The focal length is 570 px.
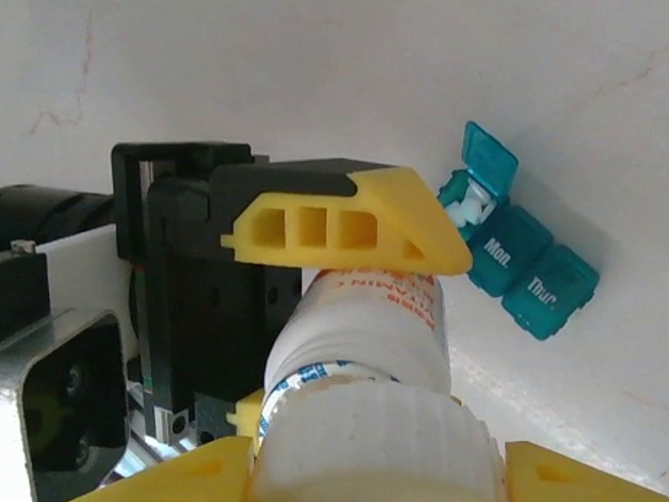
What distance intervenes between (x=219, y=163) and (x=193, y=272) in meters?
0.035

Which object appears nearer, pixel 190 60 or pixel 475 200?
pixel 475 200

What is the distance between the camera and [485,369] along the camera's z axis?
0.992 ft

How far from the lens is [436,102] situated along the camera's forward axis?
293mm

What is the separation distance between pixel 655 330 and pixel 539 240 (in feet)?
0.227

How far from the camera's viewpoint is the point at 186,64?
15.00 inches

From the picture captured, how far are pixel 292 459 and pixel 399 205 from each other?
0.084 m

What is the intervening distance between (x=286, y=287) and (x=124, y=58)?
282 millimetres

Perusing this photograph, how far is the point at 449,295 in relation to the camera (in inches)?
12.09

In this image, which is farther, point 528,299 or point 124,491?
point 528,299

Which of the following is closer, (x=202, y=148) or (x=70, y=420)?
(x=70, y=420)

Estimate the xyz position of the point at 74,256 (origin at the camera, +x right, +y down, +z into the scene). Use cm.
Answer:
(-6.9, 0.1, 15.7)

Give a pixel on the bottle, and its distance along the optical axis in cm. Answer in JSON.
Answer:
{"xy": [362, 334], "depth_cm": 11.6}

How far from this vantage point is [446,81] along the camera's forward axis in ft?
0.946

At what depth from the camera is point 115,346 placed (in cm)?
14.8

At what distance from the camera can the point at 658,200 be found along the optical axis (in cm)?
24.4

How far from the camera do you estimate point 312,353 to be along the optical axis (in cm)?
11.3

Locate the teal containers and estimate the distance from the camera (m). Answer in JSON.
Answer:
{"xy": [523, 267], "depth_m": 0.260}

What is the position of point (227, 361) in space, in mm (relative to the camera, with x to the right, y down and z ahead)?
(-35, 36, 189)
